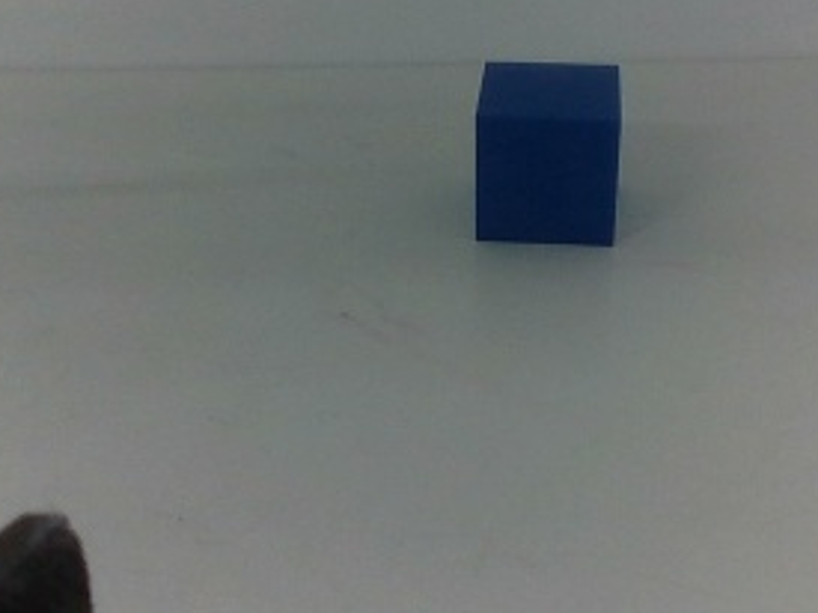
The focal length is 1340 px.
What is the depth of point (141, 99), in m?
0.620
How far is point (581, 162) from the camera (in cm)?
46.9
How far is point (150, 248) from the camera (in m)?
0.495
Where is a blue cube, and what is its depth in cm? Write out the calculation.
Pixel: (545, 102)
Edge pixels: (543, 243), (551, 67)
Size in pixels = √((551 - 543)² + (243 - 67)²) = 176 px
Physical size ≈ 6.6 cm
Depth = focal length × physical size / size in pixels = 1340 × 6.6 / 176 = 50.2 cm
